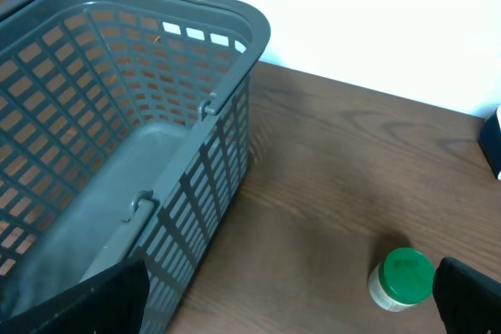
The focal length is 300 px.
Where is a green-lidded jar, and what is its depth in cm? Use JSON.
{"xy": [401, 277], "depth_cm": 37.3}
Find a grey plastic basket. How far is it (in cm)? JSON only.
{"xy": [121, 72], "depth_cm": 46.3}
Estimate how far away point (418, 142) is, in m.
0.60
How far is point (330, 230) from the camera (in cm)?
49.3
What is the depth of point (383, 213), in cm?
51.1
